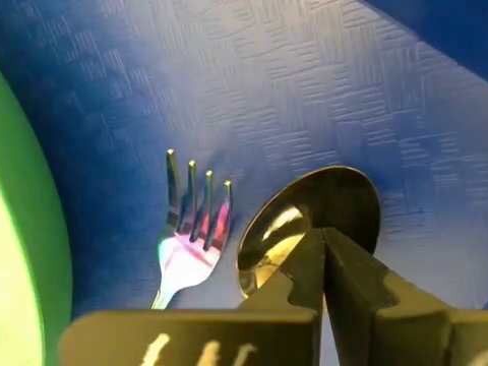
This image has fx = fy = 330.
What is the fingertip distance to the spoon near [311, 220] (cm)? 0.9 centimeters
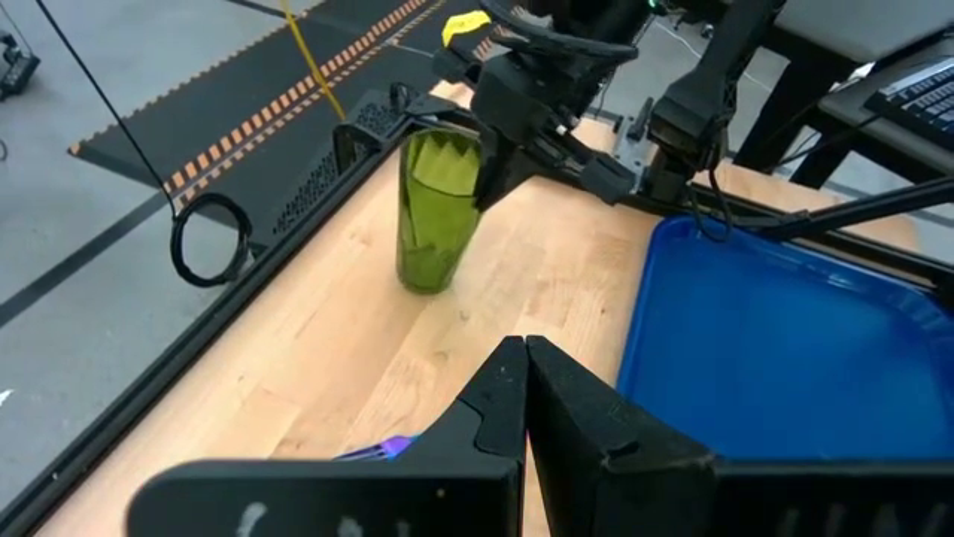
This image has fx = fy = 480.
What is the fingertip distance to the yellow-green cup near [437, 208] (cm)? 31.6 centimeters
